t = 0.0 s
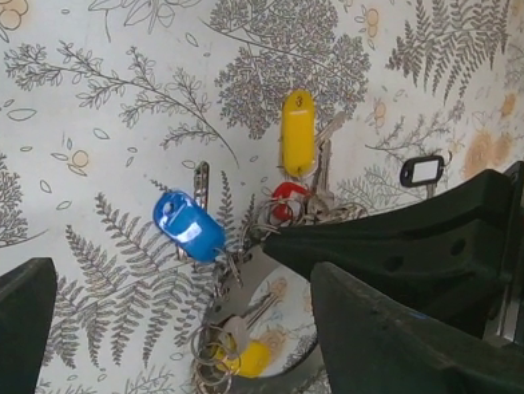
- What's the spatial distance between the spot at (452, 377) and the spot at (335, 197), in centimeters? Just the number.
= 27.4
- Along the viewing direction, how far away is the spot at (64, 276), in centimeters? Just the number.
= 22.7
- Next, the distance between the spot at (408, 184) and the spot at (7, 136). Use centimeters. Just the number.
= 29.1
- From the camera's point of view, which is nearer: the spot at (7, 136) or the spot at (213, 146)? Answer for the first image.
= spot at (7, 136)
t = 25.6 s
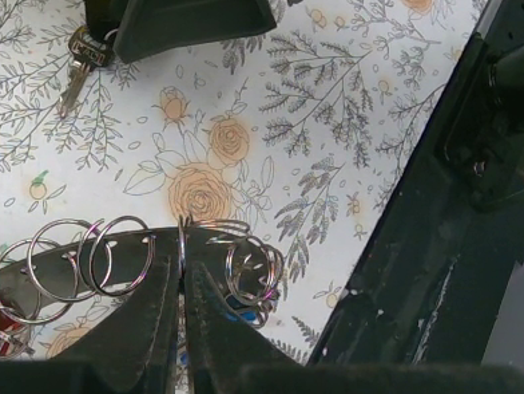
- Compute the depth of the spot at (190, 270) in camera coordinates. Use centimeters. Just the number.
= 13.3
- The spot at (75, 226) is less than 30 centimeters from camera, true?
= yes
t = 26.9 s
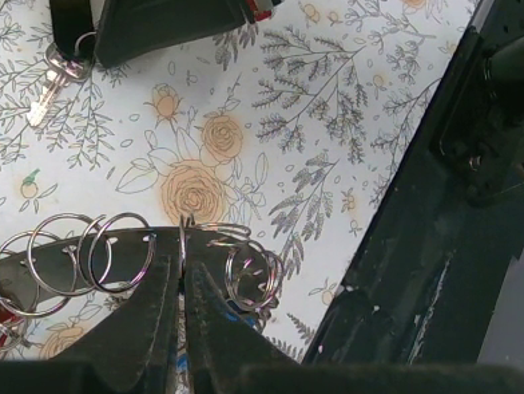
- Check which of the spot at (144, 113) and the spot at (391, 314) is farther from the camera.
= spot at (391, 314)
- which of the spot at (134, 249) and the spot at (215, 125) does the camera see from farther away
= spot at (215, 125)
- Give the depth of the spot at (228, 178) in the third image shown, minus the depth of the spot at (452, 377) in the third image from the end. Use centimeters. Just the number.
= 22.8
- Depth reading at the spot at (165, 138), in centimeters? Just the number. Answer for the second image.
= 28.6
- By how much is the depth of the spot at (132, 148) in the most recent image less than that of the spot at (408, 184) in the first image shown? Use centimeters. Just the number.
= 12.7
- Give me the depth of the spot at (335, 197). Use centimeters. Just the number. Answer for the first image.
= 34.7
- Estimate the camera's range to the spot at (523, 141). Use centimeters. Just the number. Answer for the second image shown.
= 45.2
